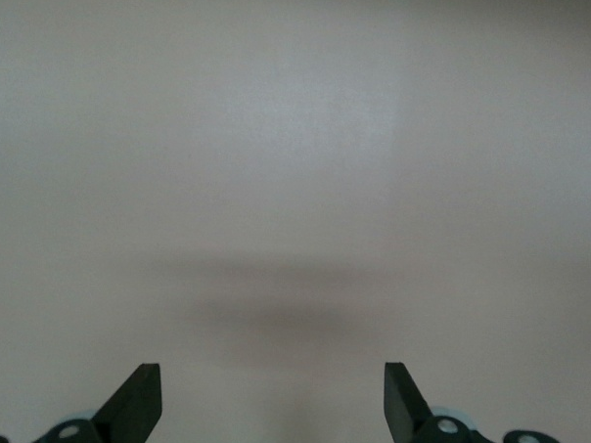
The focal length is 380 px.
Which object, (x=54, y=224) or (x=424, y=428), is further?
(x=54, y=224)

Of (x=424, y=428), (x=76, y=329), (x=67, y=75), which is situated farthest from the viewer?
(x=76, y=329)

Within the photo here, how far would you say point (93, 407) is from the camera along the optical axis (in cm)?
65.1

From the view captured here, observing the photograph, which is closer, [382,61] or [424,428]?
[424,428]

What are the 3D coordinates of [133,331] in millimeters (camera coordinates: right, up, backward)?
(-273, -185, -635)

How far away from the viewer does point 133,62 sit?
578 mm

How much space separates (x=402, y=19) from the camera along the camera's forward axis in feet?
1.88

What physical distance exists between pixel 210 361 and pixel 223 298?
4.49 inches

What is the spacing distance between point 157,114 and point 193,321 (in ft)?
1.11

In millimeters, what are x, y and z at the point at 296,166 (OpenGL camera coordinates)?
(2, 86, -602)

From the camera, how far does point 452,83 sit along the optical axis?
23.14 inches

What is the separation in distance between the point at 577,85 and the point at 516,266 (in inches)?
11.84

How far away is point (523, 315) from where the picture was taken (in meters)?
0.64

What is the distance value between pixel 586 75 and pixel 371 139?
1.149ft

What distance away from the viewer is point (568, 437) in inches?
26.37

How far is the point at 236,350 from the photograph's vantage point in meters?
0.64

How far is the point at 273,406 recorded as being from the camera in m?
0.66

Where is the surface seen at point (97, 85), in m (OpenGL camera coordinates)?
(-0.305, 0.209, -0.582)

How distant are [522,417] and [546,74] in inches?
22.97

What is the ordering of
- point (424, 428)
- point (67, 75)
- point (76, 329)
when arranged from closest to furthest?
point (424, 428) < point (67, 75) < point (76, 329)

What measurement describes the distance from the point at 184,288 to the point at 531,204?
1.927 feet

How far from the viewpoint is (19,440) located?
2.155ft
